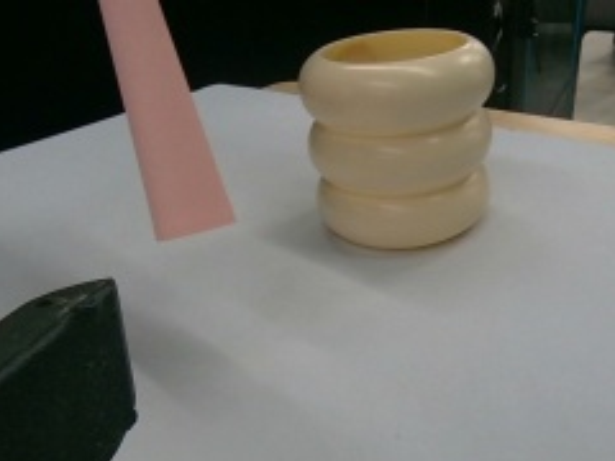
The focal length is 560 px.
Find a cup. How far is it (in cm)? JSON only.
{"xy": [398, 137], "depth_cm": 27.5}
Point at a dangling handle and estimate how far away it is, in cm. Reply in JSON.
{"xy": [162, 126], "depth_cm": 20.6}
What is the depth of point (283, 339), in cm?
25.9
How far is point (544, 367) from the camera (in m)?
0.226
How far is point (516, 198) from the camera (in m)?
0.354
